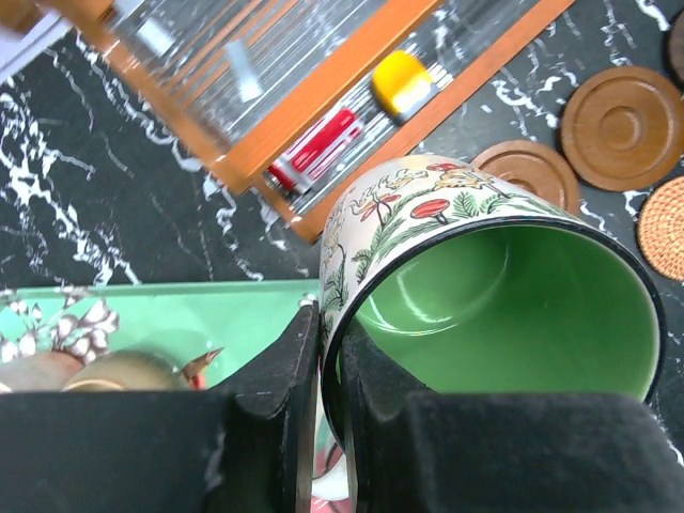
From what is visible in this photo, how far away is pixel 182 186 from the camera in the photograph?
15.54 inches

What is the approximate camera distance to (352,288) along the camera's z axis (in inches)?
4.52

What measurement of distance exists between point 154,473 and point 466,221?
93mm

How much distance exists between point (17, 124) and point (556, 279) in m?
0.476

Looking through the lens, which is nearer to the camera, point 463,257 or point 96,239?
point 463,257

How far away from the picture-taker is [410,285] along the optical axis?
19.1 centimetres

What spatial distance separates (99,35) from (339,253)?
0.175 metres

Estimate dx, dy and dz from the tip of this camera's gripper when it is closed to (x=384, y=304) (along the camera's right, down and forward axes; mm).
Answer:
(25, 1, 42)

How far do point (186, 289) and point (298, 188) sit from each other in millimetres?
139

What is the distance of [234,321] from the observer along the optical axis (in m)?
0.396

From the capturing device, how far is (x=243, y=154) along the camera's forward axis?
0.231 m

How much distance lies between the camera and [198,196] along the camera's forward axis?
1.295ft

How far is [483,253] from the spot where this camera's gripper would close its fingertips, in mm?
81

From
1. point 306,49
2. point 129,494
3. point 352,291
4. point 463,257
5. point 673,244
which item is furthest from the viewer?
point 673,244

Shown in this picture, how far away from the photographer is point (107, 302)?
1.311 ft

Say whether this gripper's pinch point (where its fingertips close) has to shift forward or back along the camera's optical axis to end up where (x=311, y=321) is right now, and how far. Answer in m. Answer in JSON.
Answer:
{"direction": "back", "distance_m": 0.028}

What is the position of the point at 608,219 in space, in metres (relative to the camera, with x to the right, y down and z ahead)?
(0.252, -0.036, 0.381)

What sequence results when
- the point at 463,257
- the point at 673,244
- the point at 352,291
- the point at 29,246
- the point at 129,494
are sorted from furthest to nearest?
the point at 29,246
the point at 673,244
the point at 463,257
the point at 352,291
the point at 129,494

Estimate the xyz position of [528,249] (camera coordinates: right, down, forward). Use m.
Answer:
(0.079, -0.004, 0.170)

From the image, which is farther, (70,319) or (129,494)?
(70,319)

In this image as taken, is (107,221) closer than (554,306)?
No

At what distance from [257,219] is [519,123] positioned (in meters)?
0.257

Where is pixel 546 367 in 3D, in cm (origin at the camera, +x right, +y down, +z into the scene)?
(8.0, 4.1, 15.7)

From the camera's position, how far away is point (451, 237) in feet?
0.343

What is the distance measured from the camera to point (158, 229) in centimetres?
39.8

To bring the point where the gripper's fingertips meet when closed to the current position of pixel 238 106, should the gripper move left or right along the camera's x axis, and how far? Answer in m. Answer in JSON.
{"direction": "left", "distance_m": 0.052}

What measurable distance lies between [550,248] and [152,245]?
353 millimetres
